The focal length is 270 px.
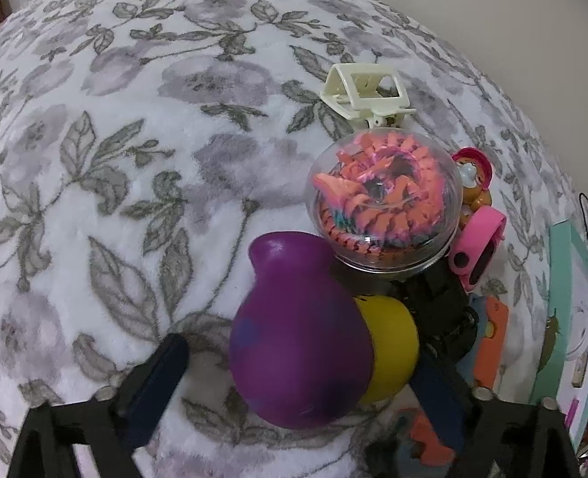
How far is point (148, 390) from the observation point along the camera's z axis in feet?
0.226

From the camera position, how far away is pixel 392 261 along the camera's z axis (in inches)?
4.12

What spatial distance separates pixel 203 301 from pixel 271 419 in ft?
0.204

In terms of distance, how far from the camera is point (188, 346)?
10.9 centimetres

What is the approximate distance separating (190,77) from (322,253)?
0.482 feet

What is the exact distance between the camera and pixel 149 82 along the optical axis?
0.463ft

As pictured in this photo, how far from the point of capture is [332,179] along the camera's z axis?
4.69 inches

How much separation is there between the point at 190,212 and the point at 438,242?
11.3 centimetres

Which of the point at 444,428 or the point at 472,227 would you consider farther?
the point at 472,227

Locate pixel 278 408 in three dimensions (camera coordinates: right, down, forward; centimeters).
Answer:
(-0.4, 4.9, 6.9)

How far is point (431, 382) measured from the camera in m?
0.080

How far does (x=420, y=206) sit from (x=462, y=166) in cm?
7.7

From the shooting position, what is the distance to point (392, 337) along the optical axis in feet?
0.294

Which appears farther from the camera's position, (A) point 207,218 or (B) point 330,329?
(A) point 207,218

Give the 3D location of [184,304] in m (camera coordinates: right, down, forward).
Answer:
(-0.050, 0.029, 0.114)

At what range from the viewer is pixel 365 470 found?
109mm

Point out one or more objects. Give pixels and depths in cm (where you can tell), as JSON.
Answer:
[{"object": "orange toy", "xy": [381, 204], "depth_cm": 10.5}, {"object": "cream hair clip", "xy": [364, 93]}, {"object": "purple-and-yellow toy", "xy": [292, 346], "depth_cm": 7.0}]
